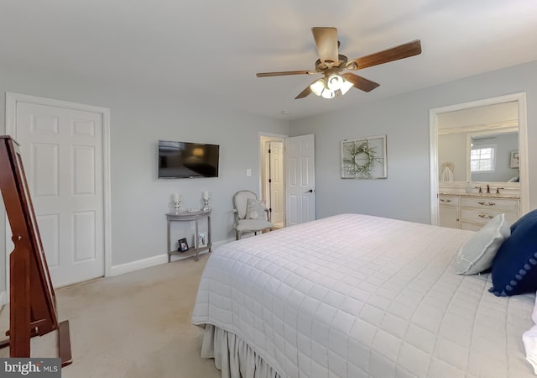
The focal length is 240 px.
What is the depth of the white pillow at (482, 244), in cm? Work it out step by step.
Edges: (457, 274), (508, 223)
Actual span ≈ 35.3 cm
Span in pixels = √((508 - 457)² + (274 - 223)²) = 72 px
Distance from the camera = focal length × actual span / span in pixels = 240 × 35.3 / 72 = 117.7 cm
